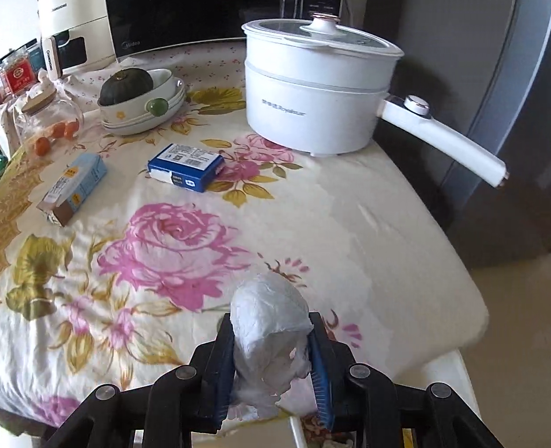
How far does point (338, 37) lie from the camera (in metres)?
0.308

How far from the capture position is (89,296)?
0.779 feet

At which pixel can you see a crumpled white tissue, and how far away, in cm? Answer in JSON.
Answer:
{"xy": [271, 326], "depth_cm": 9.4}

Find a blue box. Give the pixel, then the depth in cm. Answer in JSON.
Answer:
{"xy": [186, 166], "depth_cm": 33.1}

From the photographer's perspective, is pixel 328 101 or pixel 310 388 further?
pixel 328 101

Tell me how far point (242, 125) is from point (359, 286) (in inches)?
12.81

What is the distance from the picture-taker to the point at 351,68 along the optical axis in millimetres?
279

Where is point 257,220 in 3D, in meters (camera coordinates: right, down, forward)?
(-0.020, -0.004, 0.310)

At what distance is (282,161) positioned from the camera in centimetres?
38.7

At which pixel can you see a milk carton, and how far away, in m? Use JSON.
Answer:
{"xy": [72, 189], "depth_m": 0.298}

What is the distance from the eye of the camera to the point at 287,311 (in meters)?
0.101

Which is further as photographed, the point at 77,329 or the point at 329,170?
the point at 329,170

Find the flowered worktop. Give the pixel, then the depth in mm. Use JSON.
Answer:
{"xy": [382, 228], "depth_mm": 313}

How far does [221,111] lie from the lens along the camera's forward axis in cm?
47.6

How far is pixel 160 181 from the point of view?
0.347 meters

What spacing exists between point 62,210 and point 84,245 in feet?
0.218

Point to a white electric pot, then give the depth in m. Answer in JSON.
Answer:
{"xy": [315, 100], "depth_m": 0.318}

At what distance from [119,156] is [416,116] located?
455 millimetres

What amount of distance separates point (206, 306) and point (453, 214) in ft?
1.421

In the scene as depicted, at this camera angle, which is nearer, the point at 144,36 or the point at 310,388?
the point at 310,388

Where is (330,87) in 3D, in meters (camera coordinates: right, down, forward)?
(0.067, -0.170, 0.301)

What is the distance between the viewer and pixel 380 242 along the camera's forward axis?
0.981 ft
